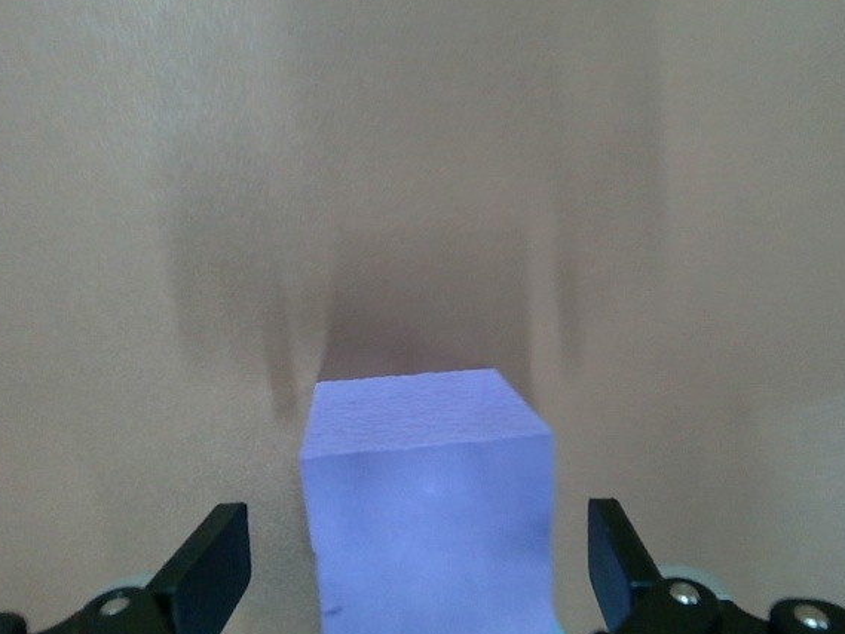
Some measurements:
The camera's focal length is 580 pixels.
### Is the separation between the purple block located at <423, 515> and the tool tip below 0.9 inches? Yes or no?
no

